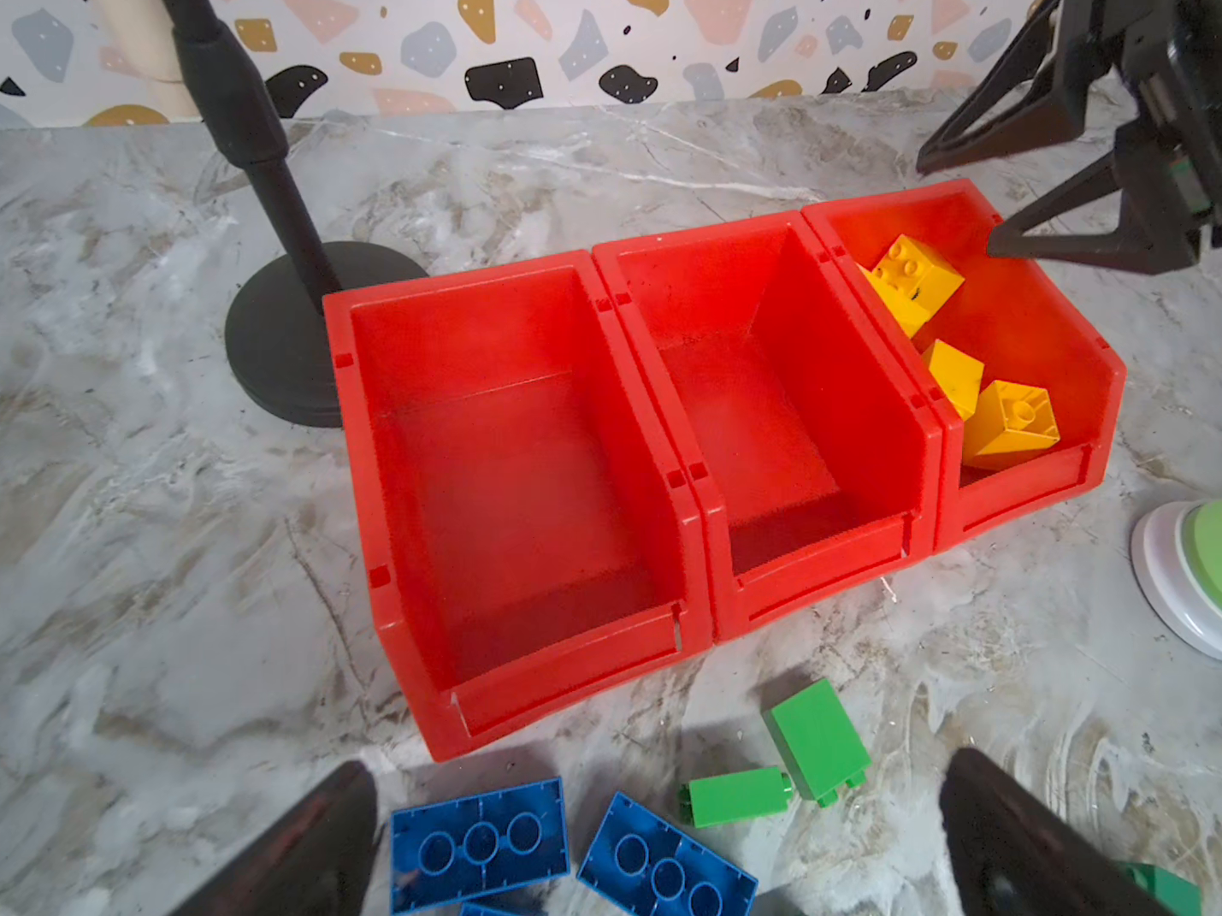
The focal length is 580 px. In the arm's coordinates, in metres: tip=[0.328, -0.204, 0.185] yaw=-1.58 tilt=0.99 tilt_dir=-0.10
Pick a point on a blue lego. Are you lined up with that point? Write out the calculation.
Blue lego: at (647, 868)
Where the gripper would land, going straight down: (593, 814)
Error right in the picture ≈ 0.021 m
Error up in the picture ≈ -0.018 m
Picture right, in the arm's axes = (cos(yaw), sin(yaw)) = (cos(-1.58), sin(-1.58)) = (-0.009, -1.000)
Picture up, in the arm's axes = (-sin(yaw), cos(yaw)) = (1.000, -0.009)
Move = error right × picture right + error up × picture up = 0.021 × (-0.009, -1.000) + (-0.018) × (1.000, -0.009) = (-0.018, -0.021) m
New position = tip + move = (0.328, -0.204) + (-0.018, -0.021) = (0.310, -0.225) m
Distance to move = √((-0.018)² + (-0.021)²) = 0.028 m
Lined up (within 0.02 m)? 0.028 ≥ 0.02, so no
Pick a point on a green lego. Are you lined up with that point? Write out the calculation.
Green lego: at (813, 732)
Where the gripper would land, going straight down: (593, 814)
Error right in the picture ≈ 0.096 m
Error up in the picture ≈ 0.029 m
Picture right, in the arm's axes = (cos(yaw), sin(yaw)) = (cos(-1.58), sin(-1.58)) = (-0.009, -1.000)
Picture up, in the arm's axes = (-sin(yaw), cos(yaw)) = (1.000, -0.009)
Move = error right × picture right + error up × picture up = 0.096 × (-0.009, -1.000) + 0.029 × (1.000, -0.009) = (0.028, -0.096) m
New position = tip + move = (0.328, -0.204) + (0.028, -0.096) = (0.356, -0.300) m
Distance to move = √(0.028² + (-0.096)²) = 0.100 m
Lined up (within 0.02 m)? 0.100 ≥ 0.02, so no
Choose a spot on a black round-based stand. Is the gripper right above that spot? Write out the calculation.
Black round-based stand: at (277, 344)
Where the gripper would land, going straight down: (593, 814)
Error right in the picture ≈ -0.178 m
Error up in the picture ≈ 0.202 m
Picture right, in the arm's axes = (cos(yaw), sin(yaw)) = (cos(-1.58), sin(-1.58)) = (-0.009, -1.000)
Picture up, in the arm's axes = (-sin(yaw), cos(yaw)) = (1.000, -0.009)
Move = error right × picture right + error up × picture up = -0.178 × (-0.009, -1.000) + 0.202 × (1.000, -0.009) = (0.204, 0.176) m
New position = tip + move = (0.328, -0.204) + (0.204, 0.176) = (0.532, -0.028) m
Distance to move = √(0.204² + 0.176²) = 0.269 m
Lined up (within 0.02 m)? 0.269 ≥ 0.02, so no
